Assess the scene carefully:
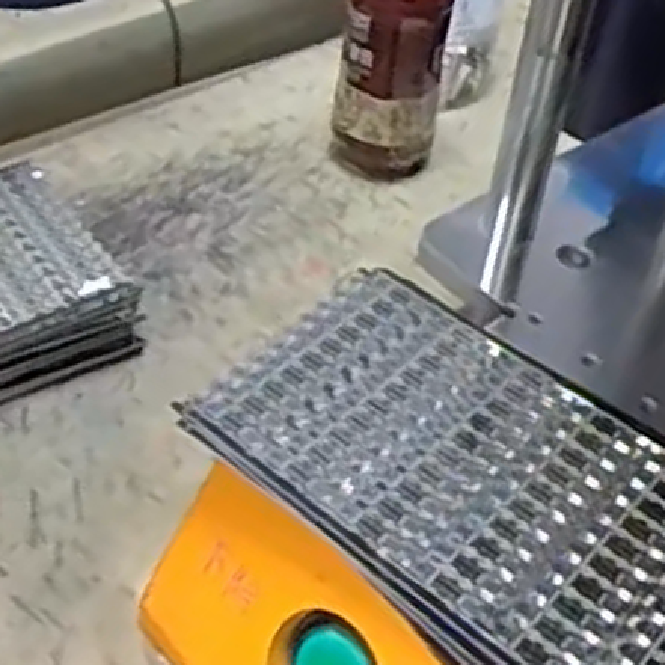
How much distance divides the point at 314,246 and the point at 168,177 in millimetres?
106

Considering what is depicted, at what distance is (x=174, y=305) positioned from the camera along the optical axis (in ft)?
2.092

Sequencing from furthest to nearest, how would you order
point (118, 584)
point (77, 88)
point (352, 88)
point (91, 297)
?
point (77, 88) → point (352, 88) → point (91, 297) → point (118, 584)

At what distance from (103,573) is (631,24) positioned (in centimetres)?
46.9

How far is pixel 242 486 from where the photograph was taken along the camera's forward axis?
0.457 m

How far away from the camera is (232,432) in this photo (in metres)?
0.440

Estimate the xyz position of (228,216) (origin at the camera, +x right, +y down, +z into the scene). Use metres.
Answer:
(-0.061, -0.068, 0.696)

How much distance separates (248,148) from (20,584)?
338mm

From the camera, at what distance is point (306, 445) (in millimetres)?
439

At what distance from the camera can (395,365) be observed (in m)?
0.474

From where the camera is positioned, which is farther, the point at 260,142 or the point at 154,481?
the point at 260,142

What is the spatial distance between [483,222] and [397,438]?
0.529ft

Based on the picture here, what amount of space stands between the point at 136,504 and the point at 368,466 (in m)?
0.148

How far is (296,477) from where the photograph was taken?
42.8 cm

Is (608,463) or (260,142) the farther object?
(260,142)

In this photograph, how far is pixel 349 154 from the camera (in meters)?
0.744

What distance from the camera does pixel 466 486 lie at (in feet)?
1.418

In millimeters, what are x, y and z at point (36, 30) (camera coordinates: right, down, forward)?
(-211, -214, 825)

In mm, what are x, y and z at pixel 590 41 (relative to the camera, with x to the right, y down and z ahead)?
(165, -186, 753)

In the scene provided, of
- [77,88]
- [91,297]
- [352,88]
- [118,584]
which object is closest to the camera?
[118,584]

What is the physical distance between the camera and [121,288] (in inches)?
22.90

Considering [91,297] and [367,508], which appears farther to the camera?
[91,297]

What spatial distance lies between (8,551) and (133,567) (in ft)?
0.178
